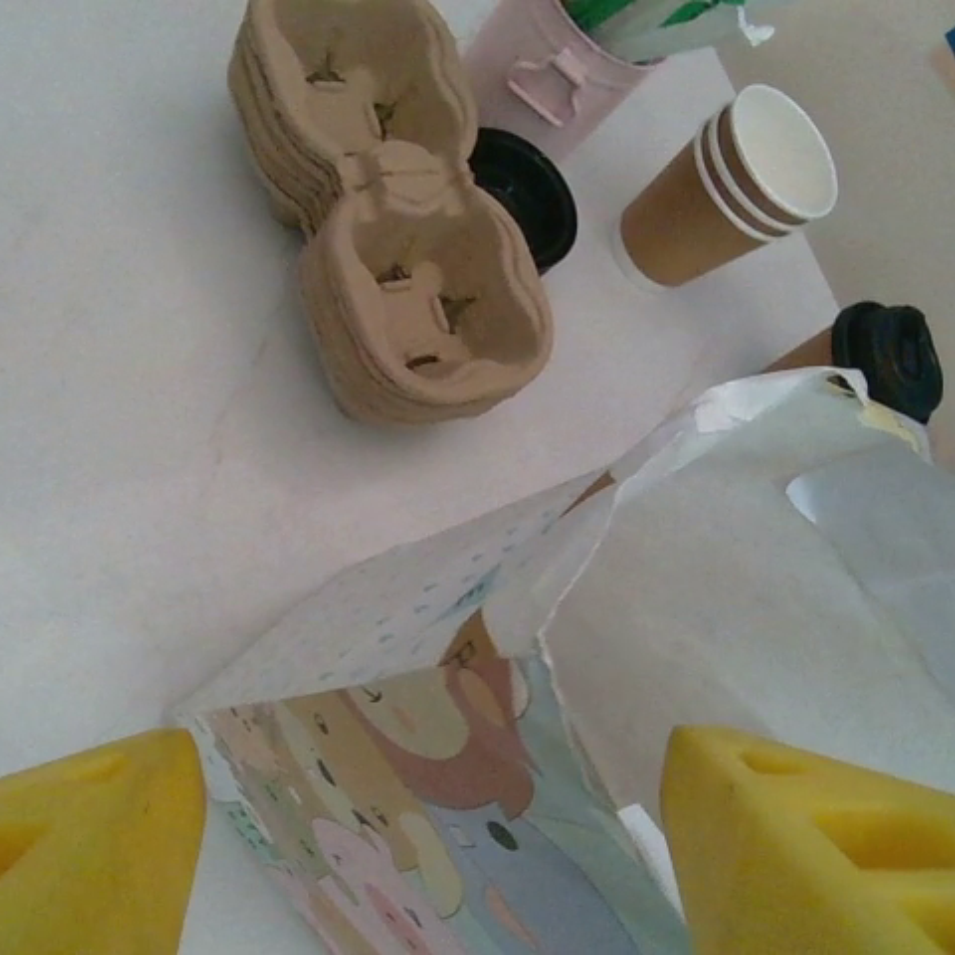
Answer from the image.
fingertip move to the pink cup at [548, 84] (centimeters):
right: 6.5, up: 8.1, forward: 40.3
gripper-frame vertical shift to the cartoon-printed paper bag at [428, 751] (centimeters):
down: 2.2
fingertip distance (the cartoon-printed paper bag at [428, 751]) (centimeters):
3.4
